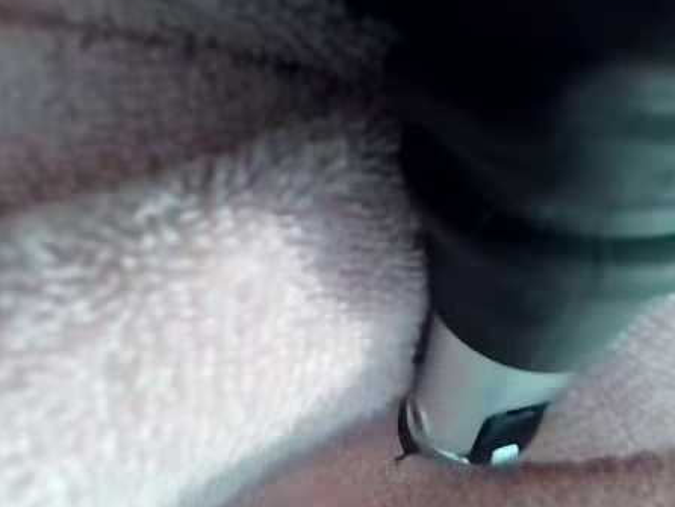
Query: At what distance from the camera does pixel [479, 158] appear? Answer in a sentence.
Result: Seen from the camera, pixel [479, 158] lies at a depth of 7.6 centimeters.
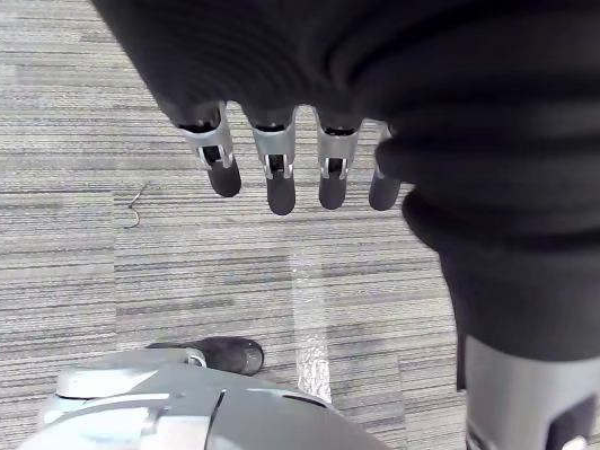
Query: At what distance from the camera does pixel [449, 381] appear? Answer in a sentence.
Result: Seen from the camera, pixel [449, 381] lies at a depth of 59.9 centimeters.
